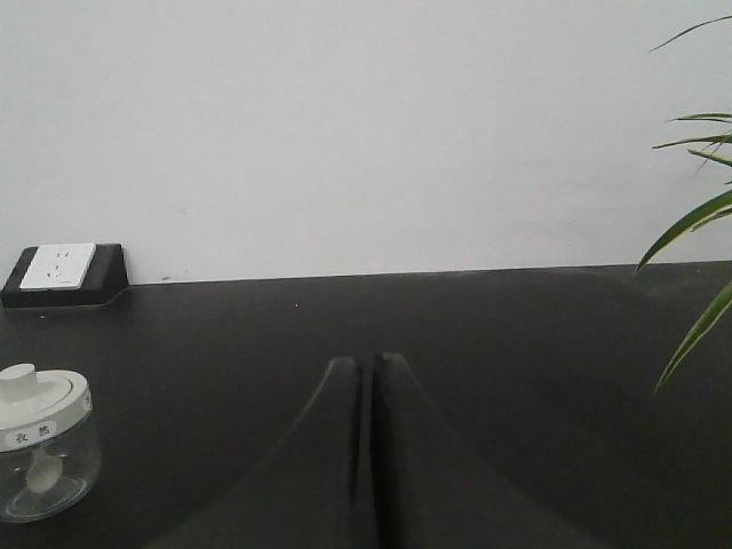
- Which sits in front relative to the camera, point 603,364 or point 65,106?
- I'd say point 603,364.
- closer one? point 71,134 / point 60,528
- It looks like point 60,528 is nearer.
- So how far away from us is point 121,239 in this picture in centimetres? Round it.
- The camera is 88cm from point 121,239.
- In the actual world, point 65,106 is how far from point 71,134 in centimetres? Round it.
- I'd say 4cm.
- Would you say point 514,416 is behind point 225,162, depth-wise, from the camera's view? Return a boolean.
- False
